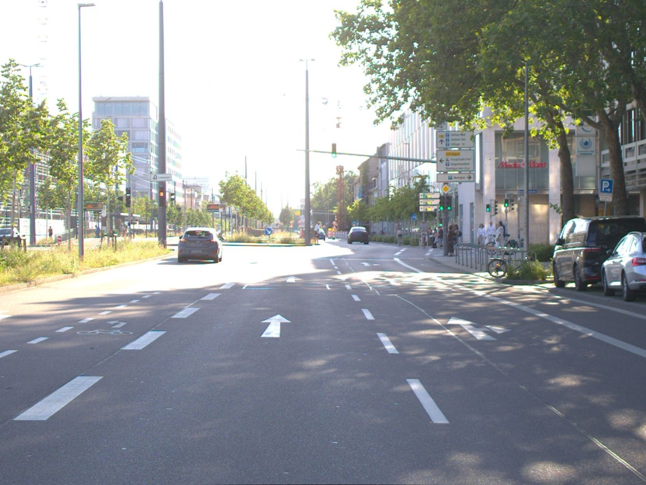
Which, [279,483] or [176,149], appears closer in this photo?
[279,483]

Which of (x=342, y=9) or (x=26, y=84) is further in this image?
(x=342, y=9)

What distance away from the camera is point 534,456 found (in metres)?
9.17

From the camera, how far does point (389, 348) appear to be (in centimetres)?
1695

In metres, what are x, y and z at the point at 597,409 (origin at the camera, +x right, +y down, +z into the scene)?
(2.32, 1.40, 11.71)

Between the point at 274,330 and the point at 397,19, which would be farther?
the point at 397,19

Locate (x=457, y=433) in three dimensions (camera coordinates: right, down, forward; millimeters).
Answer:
(988, 1390, 10195)

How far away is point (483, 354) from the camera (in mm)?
16568

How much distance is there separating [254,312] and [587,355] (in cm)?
817

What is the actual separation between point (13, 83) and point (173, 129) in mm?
35987

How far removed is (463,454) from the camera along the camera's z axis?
30.5ft

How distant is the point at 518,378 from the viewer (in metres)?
14.0

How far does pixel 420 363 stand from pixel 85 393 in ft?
14.6

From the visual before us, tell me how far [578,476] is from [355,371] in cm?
591

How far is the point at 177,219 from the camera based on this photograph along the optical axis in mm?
75139

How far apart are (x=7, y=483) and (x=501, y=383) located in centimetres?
664

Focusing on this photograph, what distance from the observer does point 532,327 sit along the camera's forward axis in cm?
2107

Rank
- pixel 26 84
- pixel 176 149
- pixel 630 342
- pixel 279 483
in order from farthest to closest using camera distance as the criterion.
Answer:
pixel 176 149
pixel 26 84
pixel 630 342
pixel 279 483

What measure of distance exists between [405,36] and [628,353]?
3666 centimetres

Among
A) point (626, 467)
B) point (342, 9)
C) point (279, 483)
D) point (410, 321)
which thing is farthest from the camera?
point (342, 9)

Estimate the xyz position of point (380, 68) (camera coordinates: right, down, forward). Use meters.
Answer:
(2.27, -6.81, 54.58)

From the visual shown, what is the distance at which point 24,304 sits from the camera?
24652 millimetres

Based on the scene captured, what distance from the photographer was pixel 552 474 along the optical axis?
8.55 meters
